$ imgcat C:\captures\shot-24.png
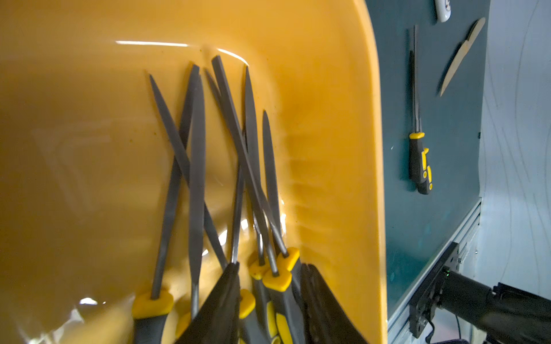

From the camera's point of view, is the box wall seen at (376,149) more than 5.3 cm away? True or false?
true
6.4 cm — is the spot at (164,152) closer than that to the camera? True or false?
false
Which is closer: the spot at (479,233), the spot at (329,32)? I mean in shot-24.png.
the spot at (329,32)
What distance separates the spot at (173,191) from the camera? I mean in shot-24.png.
9.5 cm
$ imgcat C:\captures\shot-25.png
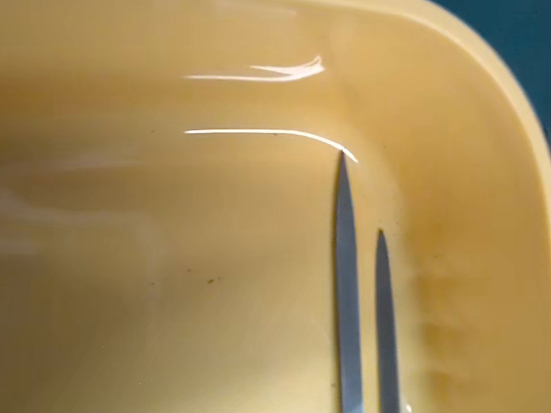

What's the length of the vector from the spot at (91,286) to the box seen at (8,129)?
4.0 cm
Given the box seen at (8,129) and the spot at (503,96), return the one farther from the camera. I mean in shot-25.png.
the box seen at (8,129)
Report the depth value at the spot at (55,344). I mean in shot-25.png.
13.4 cm
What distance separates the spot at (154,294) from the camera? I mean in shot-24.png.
9.2 cm
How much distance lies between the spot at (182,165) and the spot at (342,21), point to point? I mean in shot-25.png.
6.1 cm
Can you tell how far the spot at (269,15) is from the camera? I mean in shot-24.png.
8.5 cm
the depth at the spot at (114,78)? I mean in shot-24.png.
8.0 cm
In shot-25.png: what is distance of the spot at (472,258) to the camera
13.3 cm
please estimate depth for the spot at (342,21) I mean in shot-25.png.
11.1 cm
